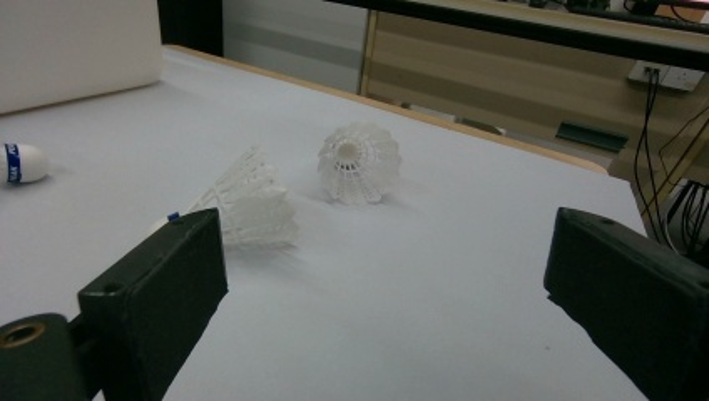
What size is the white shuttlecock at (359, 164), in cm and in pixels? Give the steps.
Real size ≈ 6.0 cm
Endpoints: (359, 124), (359, 203)
Apparent size = 203 − 124 = 79 px
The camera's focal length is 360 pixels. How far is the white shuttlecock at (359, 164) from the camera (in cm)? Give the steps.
Depth = focal length × real size ÷ apparent size = 360 × 6.0 ÷ 79 = 27.3 cm
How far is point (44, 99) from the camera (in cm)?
34.8
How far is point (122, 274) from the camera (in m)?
0.063
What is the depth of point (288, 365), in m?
0.160
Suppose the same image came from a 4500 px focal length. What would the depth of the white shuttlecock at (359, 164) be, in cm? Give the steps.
Depth = focal length × real size ÷ apparent size = 4500 × 6.0 ÷ 79 = 341.8 cm
